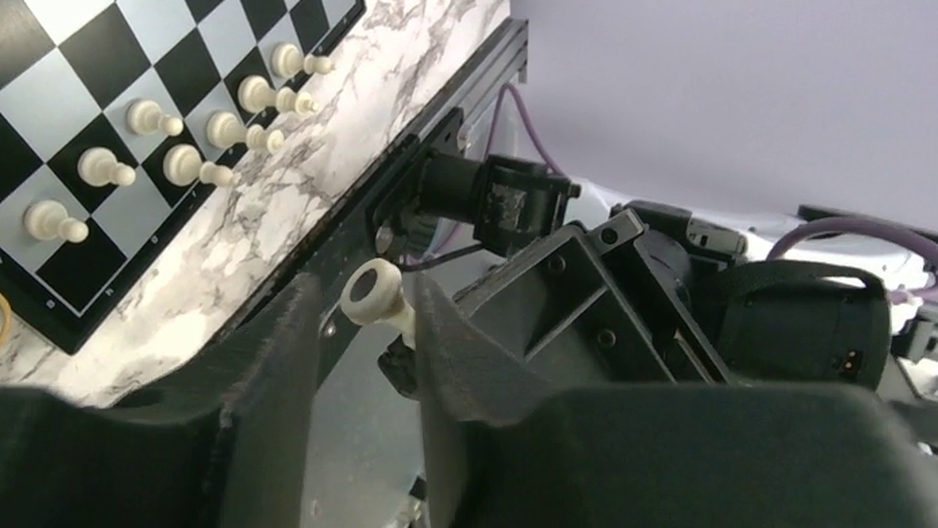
In the gripper's forward direction, the gap from the tips to the board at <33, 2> measures 108 millimeters.
In the gripper's forward direction, the gap from the tips to the pawn at <290, 61> measures 193 millimeters.
The left/right gap between the gripper fingers and the board measures 120 millimeters left.
Relative to my fingers, the pawn at <290, 61> is on my left.
